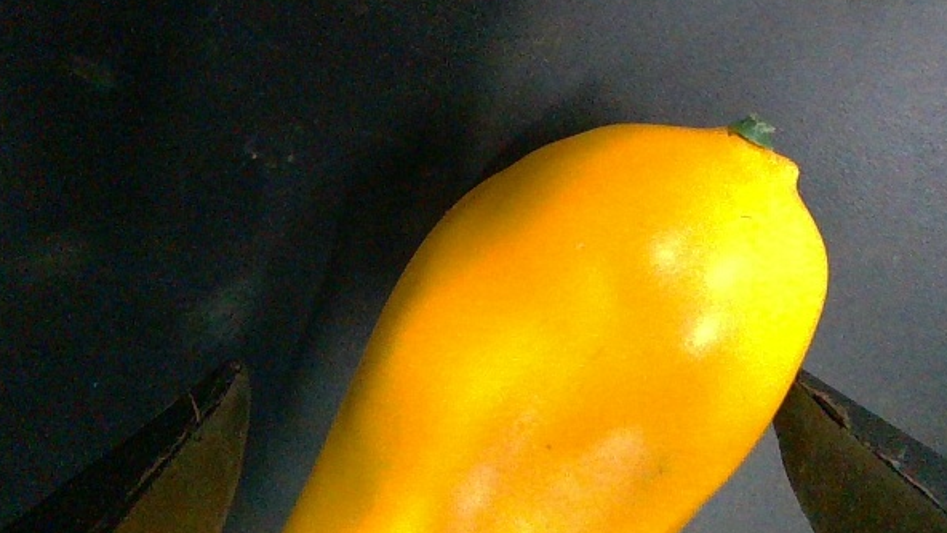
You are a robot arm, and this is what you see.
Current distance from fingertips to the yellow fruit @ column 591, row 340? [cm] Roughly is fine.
2
